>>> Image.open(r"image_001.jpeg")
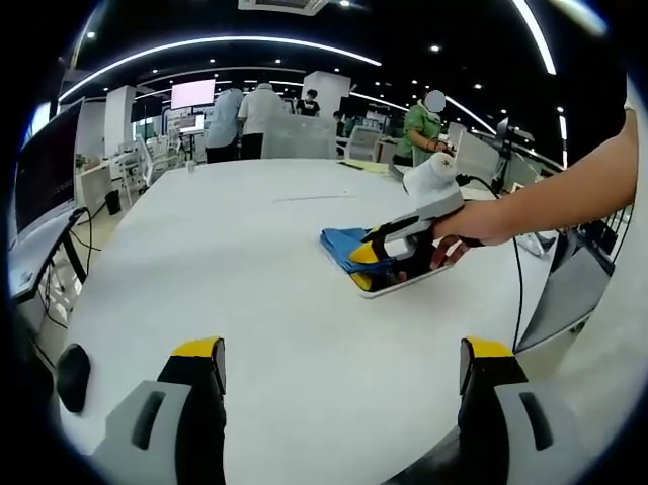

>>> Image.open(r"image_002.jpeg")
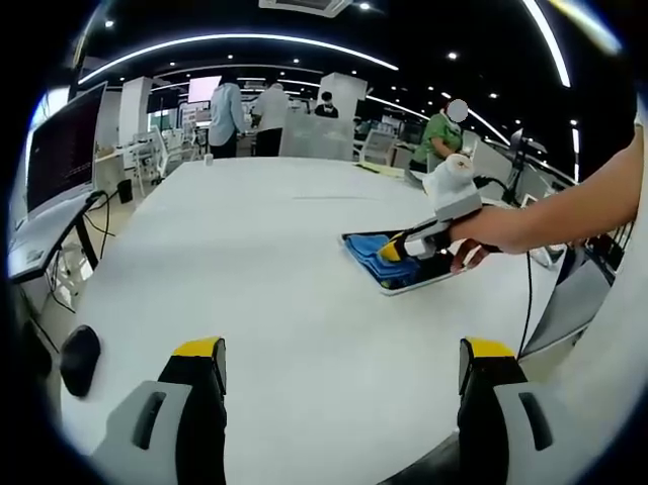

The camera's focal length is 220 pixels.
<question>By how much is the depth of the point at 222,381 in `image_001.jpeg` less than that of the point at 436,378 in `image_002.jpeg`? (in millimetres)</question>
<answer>116 millimetres</answer>
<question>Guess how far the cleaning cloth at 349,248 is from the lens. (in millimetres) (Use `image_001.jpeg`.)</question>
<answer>360 millimetres</answer>
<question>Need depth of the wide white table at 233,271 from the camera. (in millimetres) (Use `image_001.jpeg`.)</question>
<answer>299 millimetres</answer>
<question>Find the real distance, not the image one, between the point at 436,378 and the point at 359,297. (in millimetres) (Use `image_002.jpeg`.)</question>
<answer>153 millimetres</answer>
